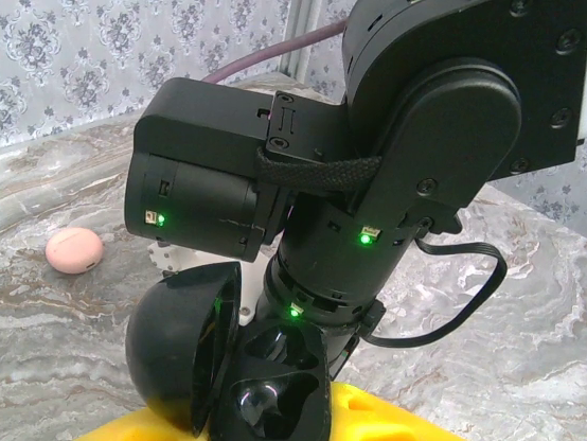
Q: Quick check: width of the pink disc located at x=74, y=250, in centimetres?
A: 5.0 cm
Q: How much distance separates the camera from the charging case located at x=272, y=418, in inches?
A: 3.0 in
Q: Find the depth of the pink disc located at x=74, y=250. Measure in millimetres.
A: 378 mm
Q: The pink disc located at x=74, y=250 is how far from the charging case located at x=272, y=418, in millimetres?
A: 351 mm
